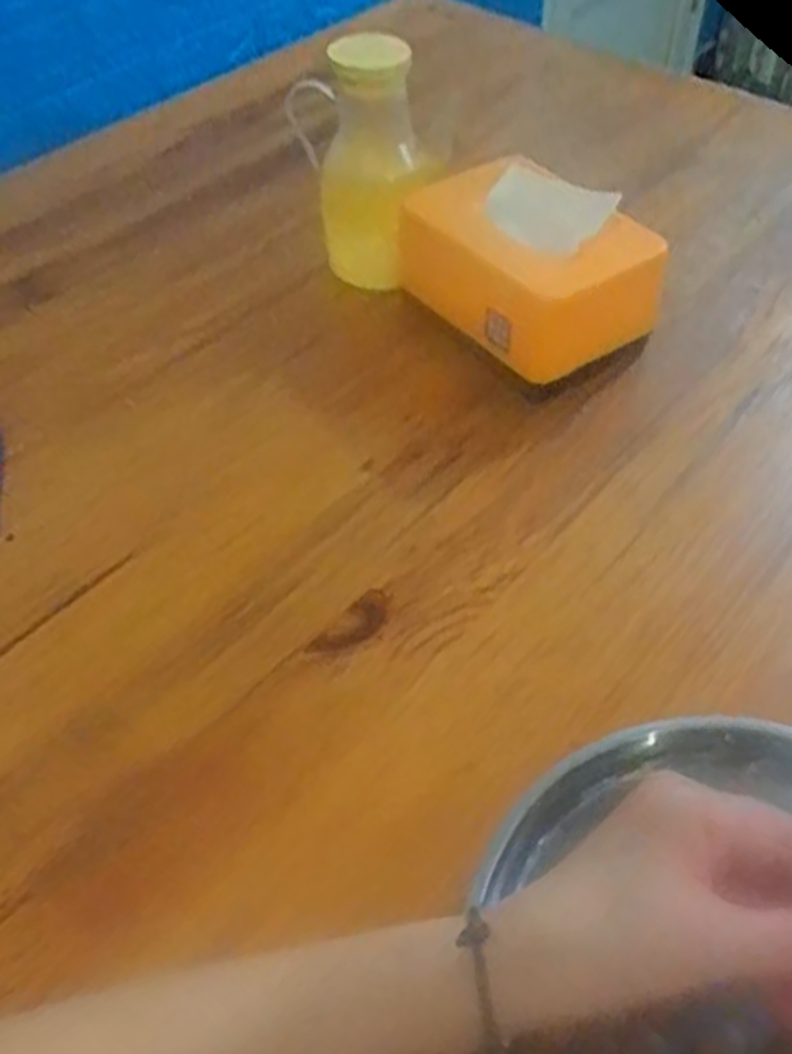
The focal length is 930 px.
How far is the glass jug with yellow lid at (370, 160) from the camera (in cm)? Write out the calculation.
Edge pixels: (339, 37), (392, 290)
Real span ≈ 18.0 cm
Apparent span = √((392 − 339)² + (290 − 37)²) = 258 px
Depth = focal length × real span ÷ apparent span = 930 × 18.0 ÷ 258 = 64.9 cm
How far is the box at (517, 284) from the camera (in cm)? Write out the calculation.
Edge pixels: (410, 194), (641, 339)
Real span ≈ 18.6 cm
Apparent span = √((641 − 410)² + (339 − 194)²) = 273 px
Depth = focal length × real span ÷ apparent span = 930 × 18.6 ÷ 273 = 63.4 cm
